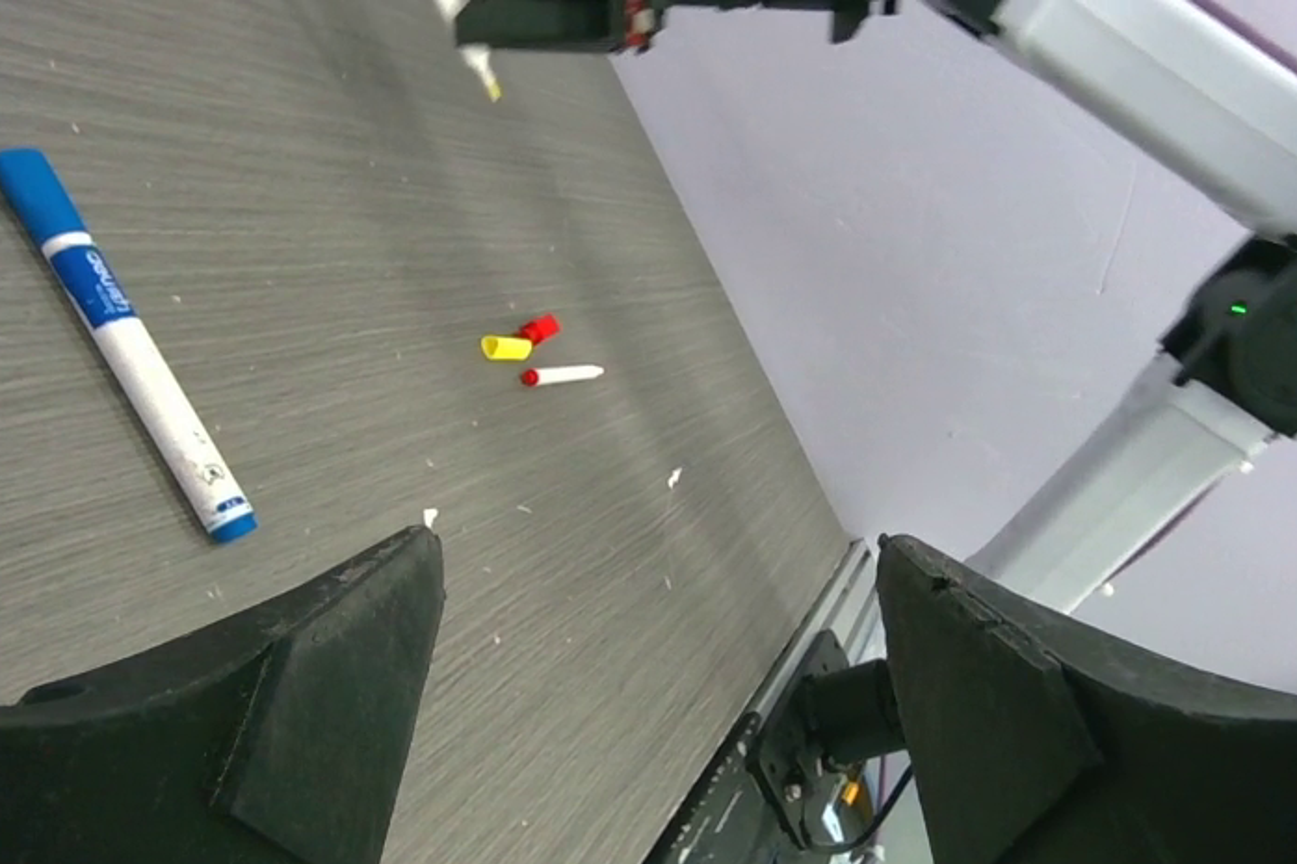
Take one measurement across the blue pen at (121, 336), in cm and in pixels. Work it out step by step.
True span ~ 14.3 cm
Endpoints: (9, 149), (241, 536)
Span in the image = sqrt((241 - 9)**2 + (536 - 149)**2) = 451 px
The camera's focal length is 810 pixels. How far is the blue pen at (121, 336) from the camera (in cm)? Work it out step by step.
Distance = focal length * true span / span in the image = 810 * 14.3 / 451 = 25.7 cm
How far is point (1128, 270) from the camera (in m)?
0.70
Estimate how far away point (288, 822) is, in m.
0.09
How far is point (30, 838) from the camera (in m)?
0.06
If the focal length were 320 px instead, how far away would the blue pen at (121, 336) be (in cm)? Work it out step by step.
Distance = focal length * true span / span in the image = 320 * 14.3 / 451 = 10.1 cm
